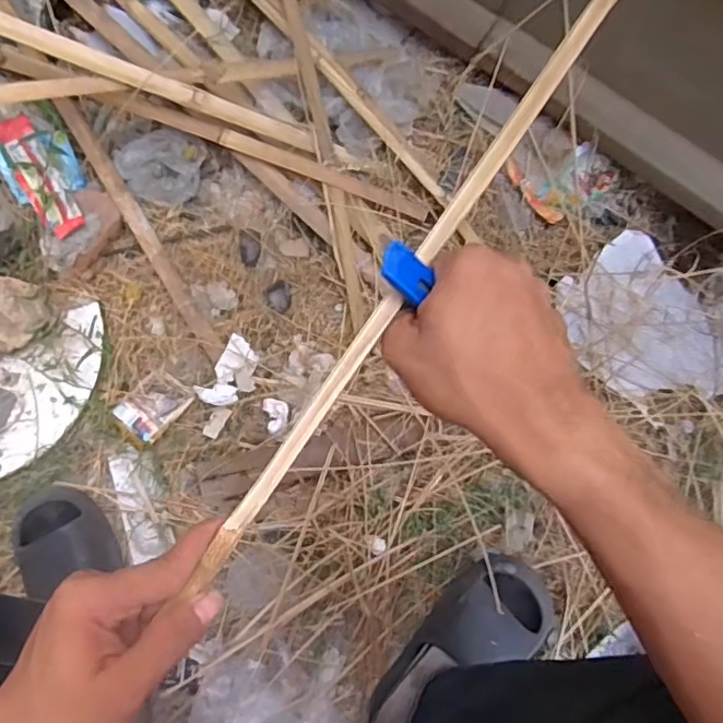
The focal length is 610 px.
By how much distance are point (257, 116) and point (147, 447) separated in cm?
47.9

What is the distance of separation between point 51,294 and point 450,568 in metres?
0.642

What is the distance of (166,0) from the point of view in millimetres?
955

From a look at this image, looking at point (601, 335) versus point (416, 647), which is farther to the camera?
point (601, 335)

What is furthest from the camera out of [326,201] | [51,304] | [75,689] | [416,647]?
[326,201]

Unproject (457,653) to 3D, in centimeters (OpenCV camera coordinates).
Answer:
(10.7, 34.1, 69.1)

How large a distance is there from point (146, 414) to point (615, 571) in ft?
2.128

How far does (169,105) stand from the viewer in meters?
0.896

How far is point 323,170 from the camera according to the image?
0.885 meters

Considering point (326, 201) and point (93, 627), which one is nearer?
point (93, 627)

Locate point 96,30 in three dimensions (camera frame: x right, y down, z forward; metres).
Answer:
(-0.392, -0.477, 0.896)

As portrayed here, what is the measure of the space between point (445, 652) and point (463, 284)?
0.525 metres

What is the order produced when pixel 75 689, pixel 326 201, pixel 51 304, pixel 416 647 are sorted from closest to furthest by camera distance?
pixel 75 689, pixel 416 647, pixel 51 304, pixel 326 201

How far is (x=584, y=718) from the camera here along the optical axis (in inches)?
16.36

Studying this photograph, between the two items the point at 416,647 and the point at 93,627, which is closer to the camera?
the point at 93,627

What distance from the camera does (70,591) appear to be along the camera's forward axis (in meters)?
0.276

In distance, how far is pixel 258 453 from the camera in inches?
31.19

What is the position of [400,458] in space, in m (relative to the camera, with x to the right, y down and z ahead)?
(0.045, 0.128, 0.784)

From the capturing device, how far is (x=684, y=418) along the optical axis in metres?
0.853

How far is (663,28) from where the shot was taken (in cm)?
79.9

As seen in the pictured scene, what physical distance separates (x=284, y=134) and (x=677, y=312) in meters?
0.601

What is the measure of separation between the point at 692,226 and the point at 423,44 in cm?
48.4

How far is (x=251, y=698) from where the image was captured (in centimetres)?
68.7
